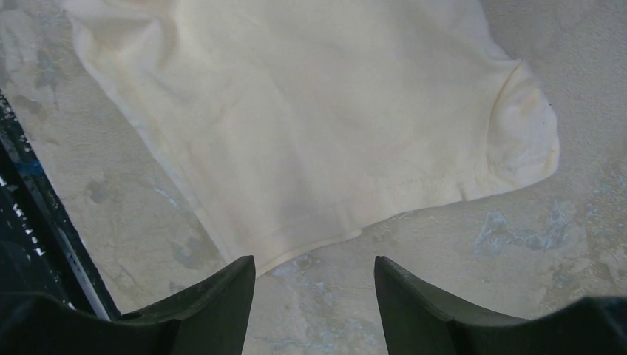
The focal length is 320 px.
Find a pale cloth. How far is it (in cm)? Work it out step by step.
Pixel: (330, 115)
Endpoints: (142, 137), (557, 137)
Span in the image = 557 - 142 = 415 px
True span ~ 23.6 cm
Distance from the camera = focal length * true span / span in the image = 320 * 23.6 / 415 = 18.2 cm
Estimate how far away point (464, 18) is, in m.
0.164
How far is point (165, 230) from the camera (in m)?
0.195
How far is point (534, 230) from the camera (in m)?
0.197
